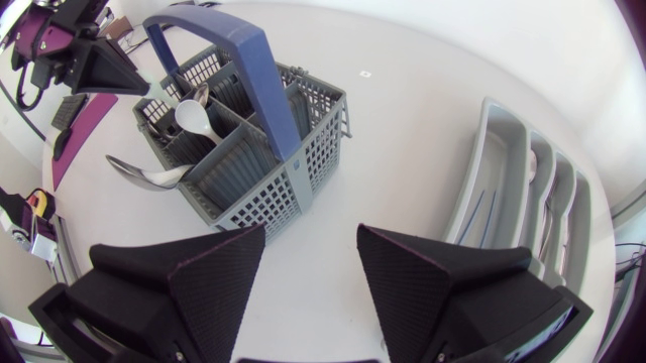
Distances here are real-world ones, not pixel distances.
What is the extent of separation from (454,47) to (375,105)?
0.335m

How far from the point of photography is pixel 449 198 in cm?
25.3

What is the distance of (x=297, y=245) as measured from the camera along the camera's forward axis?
24.3cm

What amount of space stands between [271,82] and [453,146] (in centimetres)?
28.9

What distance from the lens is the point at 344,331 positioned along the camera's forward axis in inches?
7.55

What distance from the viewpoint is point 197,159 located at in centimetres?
22.6

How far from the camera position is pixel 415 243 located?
74 millimetres

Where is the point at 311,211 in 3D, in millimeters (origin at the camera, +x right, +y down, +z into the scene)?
(-3, 48, 263)

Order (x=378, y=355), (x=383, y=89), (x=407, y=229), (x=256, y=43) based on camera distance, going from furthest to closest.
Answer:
1. (x=383, y=89)
2. (x=407, y=229)
3. (x=378, y=355)
4. (x=256, y=43)

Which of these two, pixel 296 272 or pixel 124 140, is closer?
pixel 296 272

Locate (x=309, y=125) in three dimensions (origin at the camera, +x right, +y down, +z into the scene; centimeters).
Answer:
(-0.5, -5.0, 25.5)

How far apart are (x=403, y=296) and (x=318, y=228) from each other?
18.5 cm

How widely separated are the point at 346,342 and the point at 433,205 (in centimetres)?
18.7

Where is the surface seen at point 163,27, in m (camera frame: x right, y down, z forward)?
(-0.650, -0.614, 0.687)

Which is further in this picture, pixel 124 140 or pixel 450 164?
pixel 124 140

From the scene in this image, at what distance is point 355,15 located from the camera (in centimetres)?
51.8

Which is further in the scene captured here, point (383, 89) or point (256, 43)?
point (383, 89)

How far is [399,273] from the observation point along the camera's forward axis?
74mm

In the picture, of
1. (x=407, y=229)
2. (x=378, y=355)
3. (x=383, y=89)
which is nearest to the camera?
(x=378, y=355)

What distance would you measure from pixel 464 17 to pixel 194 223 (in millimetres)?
682

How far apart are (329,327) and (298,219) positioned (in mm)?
127

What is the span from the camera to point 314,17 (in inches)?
20.61

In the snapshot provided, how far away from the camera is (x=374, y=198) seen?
0.264m
